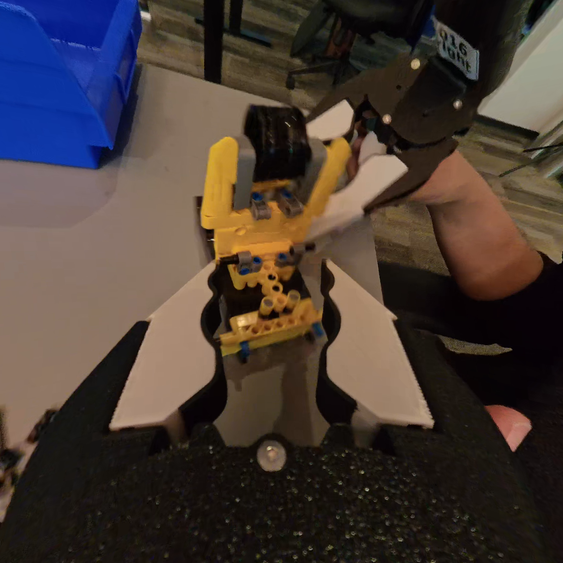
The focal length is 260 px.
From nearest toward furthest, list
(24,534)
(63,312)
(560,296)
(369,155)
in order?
(24,534), (63,312), (369,155), (560,296)

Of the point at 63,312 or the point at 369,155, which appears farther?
the point at 369,155

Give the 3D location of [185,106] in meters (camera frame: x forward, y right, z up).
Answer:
(0.288, -0.106, 0.192)

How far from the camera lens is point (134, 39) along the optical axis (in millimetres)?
257

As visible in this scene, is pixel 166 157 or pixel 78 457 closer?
pixel 78 457

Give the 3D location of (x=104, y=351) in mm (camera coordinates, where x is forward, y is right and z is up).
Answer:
(155, -108, -43)

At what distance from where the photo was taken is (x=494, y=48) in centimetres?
15.3

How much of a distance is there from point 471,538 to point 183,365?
6.9 centimetres

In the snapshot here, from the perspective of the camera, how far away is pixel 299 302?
0.166 metres

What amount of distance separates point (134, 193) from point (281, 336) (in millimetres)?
171

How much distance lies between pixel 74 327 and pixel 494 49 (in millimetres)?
293

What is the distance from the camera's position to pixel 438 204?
0.909 feet

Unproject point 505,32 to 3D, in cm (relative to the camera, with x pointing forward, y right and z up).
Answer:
(14.6, 11.8, 13.1)

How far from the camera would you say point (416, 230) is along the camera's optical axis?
1.481 m

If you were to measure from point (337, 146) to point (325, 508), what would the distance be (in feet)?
0.464

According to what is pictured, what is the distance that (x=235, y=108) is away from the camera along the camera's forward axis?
1.018 feet

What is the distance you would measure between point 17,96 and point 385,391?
0.253m

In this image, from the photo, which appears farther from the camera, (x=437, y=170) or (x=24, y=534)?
(x=437, y=170)

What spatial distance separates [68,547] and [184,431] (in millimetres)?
27

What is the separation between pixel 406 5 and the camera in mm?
1459

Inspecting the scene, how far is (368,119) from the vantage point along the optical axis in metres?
0.202

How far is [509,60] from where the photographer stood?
6.78 inches

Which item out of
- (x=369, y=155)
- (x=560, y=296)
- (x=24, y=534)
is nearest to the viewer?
(x=24, y=534)
